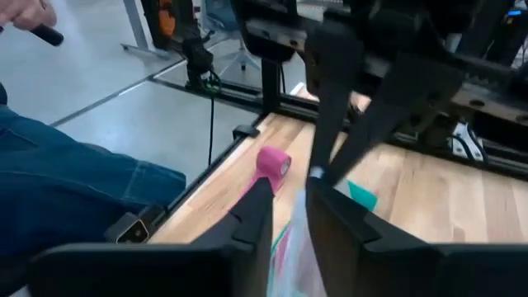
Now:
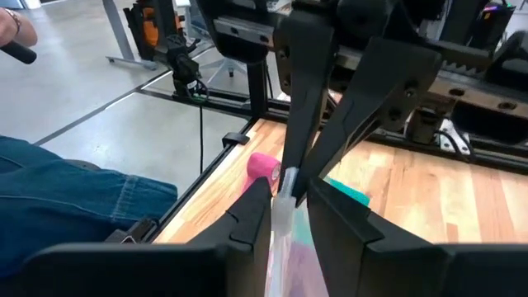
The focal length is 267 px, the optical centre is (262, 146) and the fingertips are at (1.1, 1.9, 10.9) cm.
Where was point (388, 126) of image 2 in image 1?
[406, 130]
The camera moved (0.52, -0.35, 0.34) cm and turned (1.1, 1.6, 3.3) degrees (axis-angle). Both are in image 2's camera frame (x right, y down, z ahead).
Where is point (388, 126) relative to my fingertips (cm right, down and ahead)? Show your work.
Match in image 1: (406, 130)
Lens distortion: small
Without the rotation = (406, 130) rotated by (-1.1, -1.6, -3.3) degrees = (395, 127)
Parallax in x = 395 - 388 = 7 px, too small to triangulate
Depth by eye ≈ 14.5 cm
Right of the camera = (x - centre x) · depth / focal length = (388 - 262) · 14.5 / 267 = 6.8 cm
Down from the camera = (y - centre y) · depth / focal length = (126 - 146) · 14.5 / 267 = -1.1 cm
Offset = (right, down, depth) - fingertips = (6.8, -1.1, 14.5) - (1.1, 1.9, 10.9) = (5.7, -3.0, 3.6) cm
Between the fingers? no
